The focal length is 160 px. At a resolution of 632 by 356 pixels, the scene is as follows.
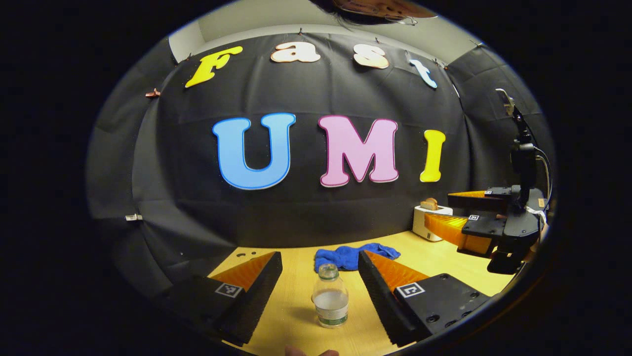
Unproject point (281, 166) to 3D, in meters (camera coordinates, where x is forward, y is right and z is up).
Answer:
(0.574, -0.140, 0.062)

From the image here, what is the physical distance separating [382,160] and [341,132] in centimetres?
21.9

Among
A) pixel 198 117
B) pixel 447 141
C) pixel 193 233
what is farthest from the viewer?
pixel 447 141

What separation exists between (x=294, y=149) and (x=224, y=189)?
336 millimetres

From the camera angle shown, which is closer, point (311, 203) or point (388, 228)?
point (311, 203)

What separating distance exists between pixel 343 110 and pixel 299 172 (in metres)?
0.34

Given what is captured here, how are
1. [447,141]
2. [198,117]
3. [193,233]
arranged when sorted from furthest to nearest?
[447,141], [193,233], [198,117]

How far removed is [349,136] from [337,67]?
403 mm

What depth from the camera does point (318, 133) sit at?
58.5 cm

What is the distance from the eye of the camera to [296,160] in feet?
1.93

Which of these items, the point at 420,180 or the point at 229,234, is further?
the point at 420,180

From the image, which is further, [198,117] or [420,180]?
[420,180]

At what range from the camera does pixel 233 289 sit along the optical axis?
0.06 meters

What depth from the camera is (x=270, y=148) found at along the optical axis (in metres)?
0.56

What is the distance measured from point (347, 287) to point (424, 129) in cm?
85.6

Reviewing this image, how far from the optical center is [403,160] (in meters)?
0.67

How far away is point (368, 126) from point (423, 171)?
1.305ft

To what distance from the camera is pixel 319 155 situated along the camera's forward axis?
599 mm

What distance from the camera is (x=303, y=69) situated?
0.54m

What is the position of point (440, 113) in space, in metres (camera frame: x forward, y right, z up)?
(0.651, 0.708, 0.450)

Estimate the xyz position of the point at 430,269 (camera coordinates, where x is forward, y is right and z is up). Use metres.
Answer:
(0.378, 0.396, -0.357)

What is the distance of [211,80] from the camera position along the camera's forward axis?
1.571ft

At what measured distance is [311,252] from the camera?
0.66m
